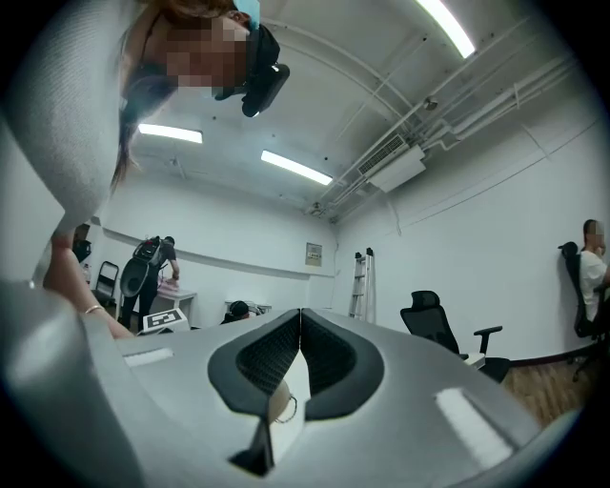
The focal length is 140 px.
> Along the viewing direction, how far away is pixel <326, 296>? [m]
3.038
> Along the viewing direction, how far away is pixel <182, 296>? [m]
1.464
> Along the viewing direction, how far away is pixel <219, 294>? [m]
2.248
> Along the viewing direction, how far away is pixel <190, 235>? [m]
2.266
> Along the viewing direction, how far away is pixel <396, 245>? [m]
2.054
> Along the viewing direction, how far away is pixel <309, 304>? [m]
2.847
